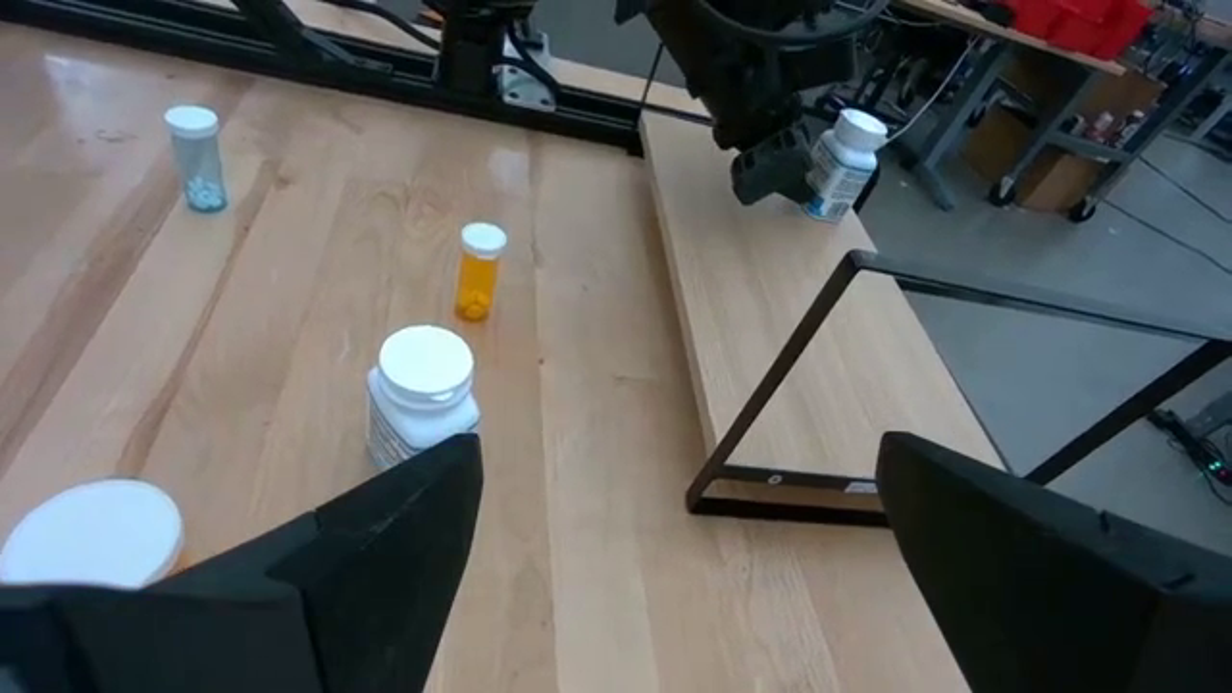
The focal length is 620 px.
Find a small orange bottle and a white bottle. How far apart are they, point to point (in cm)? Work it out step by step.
Small orange bottle: at (486, 239), depth ≈ 36.4 cm
White bottle: at (420, 401), depth ≈ 25.5 cm
Difference across the image ≈ 8.6 cm
Depth difference = 36.4 - 25.5 = 10.9 cm
Total distance = sqrt(difference across the image^2 + depth difference^2) = sqrt(8.6^2 + 10.9^2) = 13.9 cm
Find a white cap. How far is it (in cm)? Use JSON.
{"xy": [189, 118], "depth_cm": 36.4}
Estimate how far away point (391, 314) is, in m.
0.385
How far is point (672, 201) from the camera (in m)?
0.486
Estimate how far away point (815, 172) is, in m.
0.525
